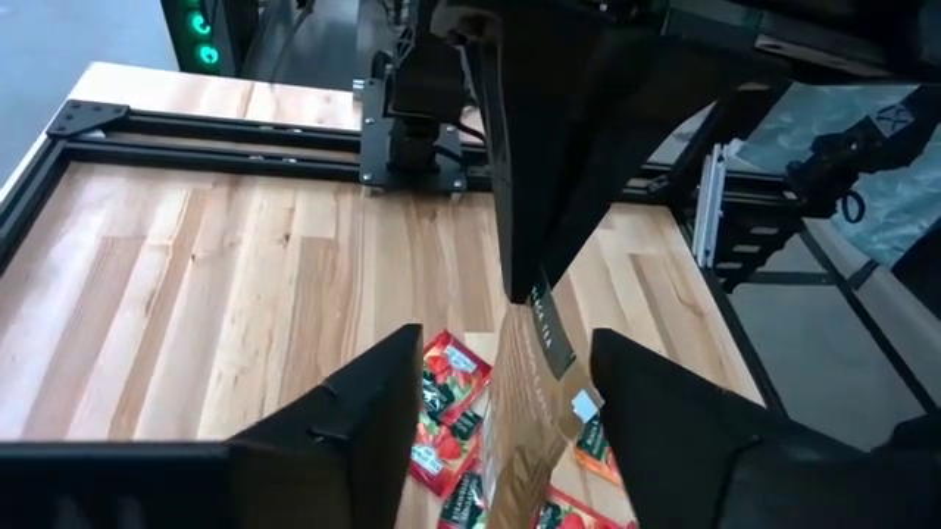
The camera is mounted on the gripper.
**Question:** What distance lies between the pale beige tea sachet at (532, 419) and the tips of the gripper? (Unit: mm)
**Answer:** 15

